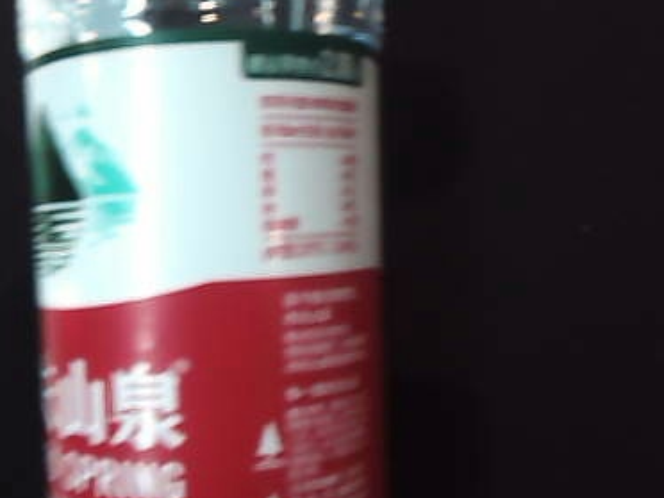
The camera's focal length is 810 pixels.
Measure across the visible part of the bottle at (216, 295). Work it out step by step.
Physical size ≈ 5.6 cm
Opposite edges: (37, 298), (376, 293)
Size in the image = √((376 - 37)² + (298 - 293)²) = 339 px
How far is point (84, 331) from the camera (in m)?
0.126
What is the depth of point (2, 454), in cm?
19.8
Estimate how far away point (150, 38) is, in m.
0.118
